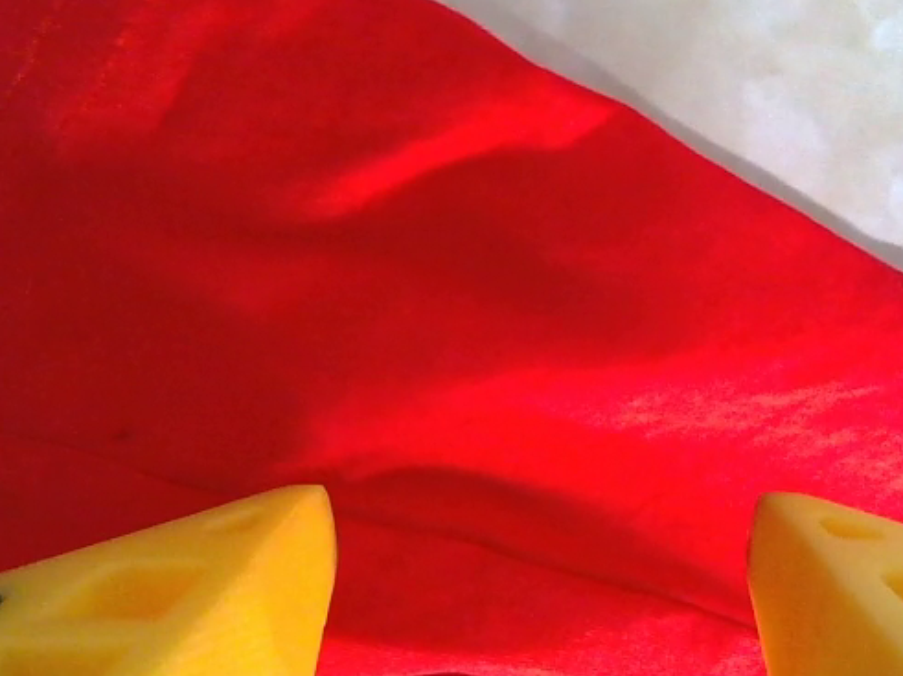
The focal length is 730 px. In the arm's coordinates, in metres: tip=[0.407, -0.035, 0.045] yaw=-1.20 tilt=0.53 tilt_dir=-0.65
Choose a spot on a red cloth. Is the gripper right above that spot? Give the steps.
Red cloth: pixel (293, 234)
Going straight down, the gripper lands at: (470, 448)
Offset right in the image: about -0.025 m
Offset up in the image: about 0.037 m
Image right, in the arm's axes = (cos(yaw), sin(yaw)) = (cos(-1.20), sin(-1.20)) = (0.362, -0.932)
Image up, in the arm's axes = (-sin(yaw), cos(yaw)) = (0.932, 0.362)
Move = offset right * image right + offset up * image up = -0.025 * (0.362, -0.932) + 0.037 * (0.932, 0.362) = (0.025, 0.037) m
Target = tip + move = (0.407, -0.035) + (0.025, 0.037) = (0.432, 0.002) m
Length of the move = sqrt(0.025^2 + 0.037^2) = 0.045 m
Lined up (within 0.02 m)? 0.045 >= 0.02, so no
